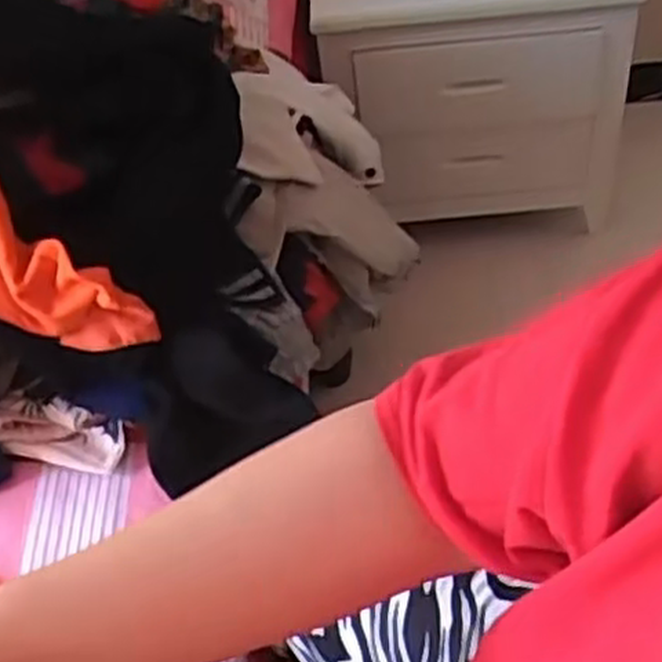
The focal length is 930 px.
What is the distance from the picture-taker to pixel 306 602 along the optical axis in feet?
1.419

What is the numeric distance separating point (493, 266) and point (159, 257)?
99.5cm

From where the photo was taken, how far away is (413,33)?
4.498 ft

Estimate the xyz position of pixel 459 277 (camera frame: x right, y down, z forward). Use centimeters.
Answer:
(24.2, -10.0, 173.1)

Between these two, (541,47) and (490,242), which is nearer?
(541,47)

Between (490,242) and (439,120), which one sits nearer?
(439,120)

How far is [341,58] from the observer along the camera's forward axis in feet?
4.501

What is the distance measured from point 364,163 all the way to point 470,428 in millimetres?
890

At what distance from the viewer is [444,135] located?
1.482 meters

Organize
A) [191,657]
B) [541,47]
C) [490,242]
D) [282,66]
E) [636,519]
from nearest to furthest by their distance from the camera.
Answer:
[636,519], [191,657], [282,66], [541,47], [490,242]

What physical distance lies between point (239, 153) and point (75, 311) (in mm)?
253

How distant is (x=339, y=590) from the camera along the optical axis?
437mm

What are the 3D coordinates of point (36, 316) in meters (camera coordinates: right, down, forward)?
(-0.251, -0.013, 0.811)

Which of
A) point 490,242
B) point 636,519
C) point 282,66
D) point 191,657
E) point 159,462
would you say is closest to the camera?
point 636,519

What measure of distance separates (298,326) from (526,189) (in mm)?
828

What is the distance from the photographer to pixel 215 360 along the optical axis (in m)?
0.819

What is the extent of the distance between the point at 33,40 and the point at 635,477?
667 mm

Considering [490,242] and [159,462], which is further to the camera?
[490,242]

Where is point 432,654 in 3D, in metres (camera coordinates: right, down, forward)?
(0.072, 0.229, 0.657)

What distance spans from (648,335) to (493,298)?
1468 mm

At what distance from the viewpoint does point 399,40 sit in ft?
4.533

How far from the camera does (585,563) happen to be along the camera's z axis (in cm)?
36.5

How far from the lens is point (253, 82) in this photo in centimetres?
111.3
